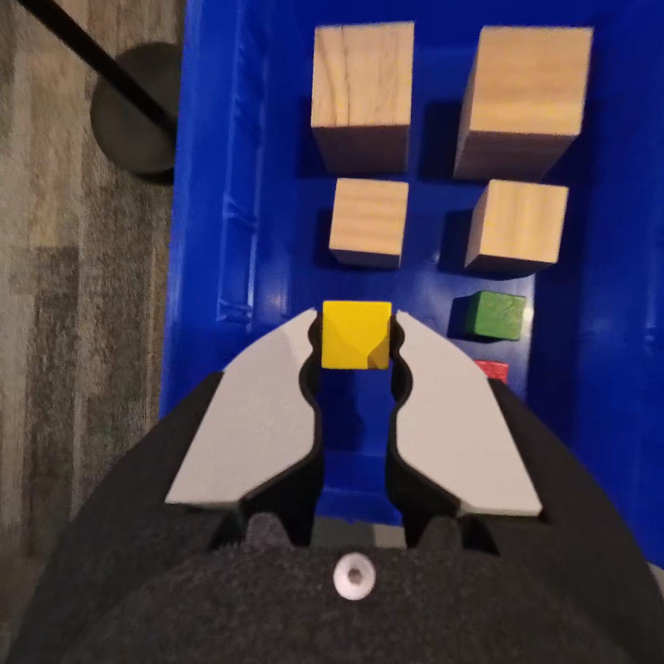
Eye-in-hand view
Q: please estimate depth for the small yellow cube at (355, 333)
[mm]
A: about 123 millimeters
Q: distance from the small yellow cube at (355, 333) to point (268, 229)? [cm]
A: about 10.4 centimeters
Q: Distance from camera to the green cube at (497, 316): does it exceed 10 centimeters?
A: yes
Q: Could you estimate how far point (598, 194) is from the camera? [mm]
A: about 189 millimeters
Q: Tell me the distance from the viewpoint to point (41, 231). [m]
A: about 1.174 meters
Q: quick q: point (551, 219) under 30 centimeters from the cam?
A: yes
